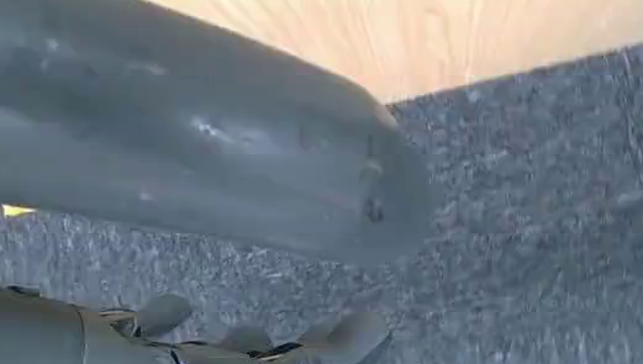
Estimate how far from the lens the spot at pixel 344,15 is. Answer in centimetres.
41.7 centimetres

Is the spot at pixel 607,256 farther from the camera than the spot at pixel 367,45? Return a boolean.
true

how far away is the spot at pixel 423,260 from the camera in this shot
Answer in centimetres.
70.6 centimetres

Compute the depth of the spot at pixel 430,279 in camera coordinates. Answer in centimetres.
70.5 centimetres

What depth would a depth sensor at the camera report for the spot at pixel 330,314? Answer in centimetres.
72.2 centimetres

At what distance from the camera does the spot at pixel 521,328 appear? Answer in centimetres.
68.4 centimetres

